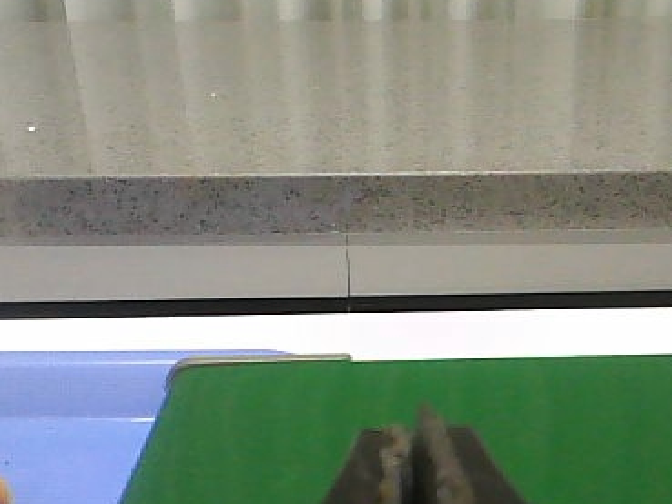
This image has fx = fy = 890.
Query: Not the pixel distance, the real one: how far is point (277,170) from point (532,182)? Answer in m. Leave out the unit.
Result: 0.159
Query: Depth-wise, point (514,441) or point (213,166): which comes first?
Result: point (514,441)
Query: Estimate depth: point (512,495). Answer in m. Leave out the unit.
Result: 0.096
